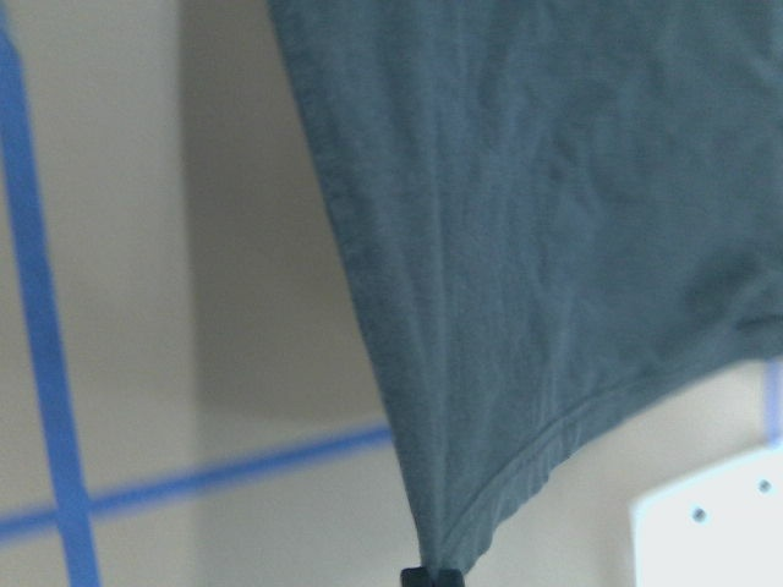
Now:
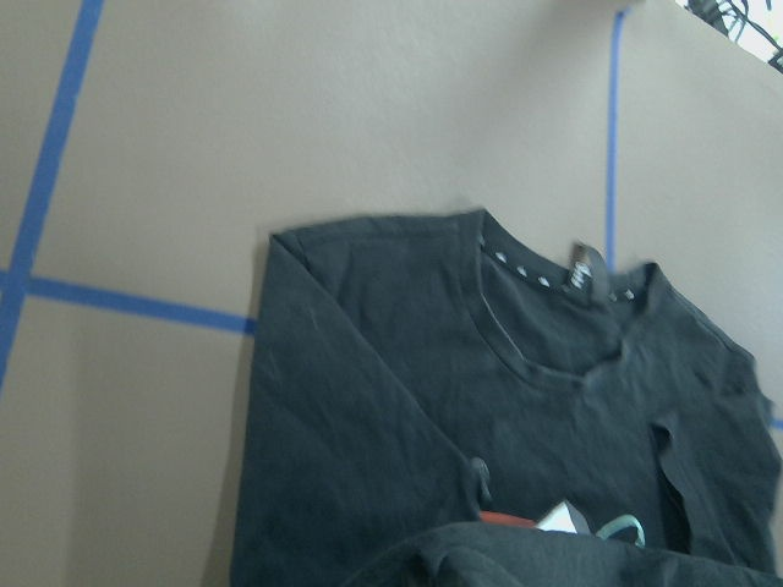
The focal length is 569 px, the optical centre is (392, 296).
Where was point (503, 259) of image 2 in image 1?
out of view
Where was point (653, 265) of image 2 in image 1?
out of view
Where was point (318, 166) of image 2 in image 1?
out of view
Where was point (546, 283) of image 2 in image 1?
out of view
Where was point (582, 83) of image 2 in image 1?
out of view
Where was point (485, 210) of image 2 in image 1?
out of view
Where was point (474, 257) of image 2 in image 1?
out of view
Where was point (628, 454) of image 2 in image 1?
out of view
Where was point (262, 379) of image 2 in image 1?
out of view
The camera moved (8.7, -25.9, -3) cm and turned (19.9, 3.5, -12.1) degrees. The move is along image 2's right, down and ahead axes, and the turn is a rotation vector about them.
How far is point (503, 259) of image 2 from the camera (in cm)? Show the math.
In image 1: out of view, so can't triangulate
Depth by eye ≈ 41.3 cm
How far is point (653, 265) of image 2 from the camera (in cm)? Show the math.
In image 1: out of view, so can't triangulate
Depth by eye ≈ 48.5 cm
